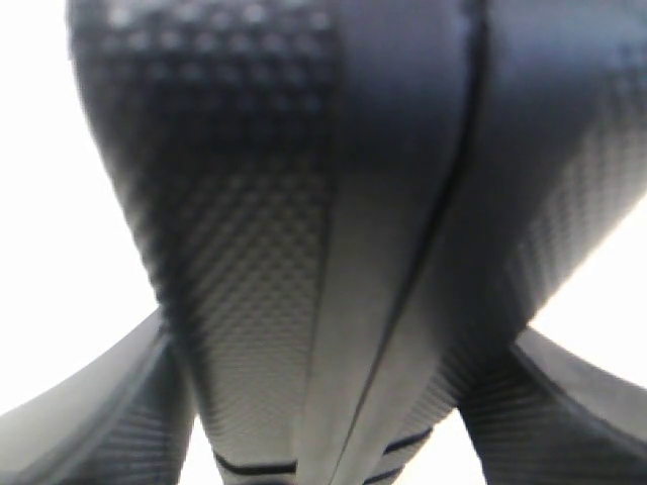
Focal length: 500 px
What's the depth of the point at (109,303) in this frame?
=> Around 296 mm.
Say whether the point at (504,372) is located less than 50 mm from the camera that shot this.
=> No.
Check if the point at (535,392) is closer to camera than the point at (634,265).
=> Yes.
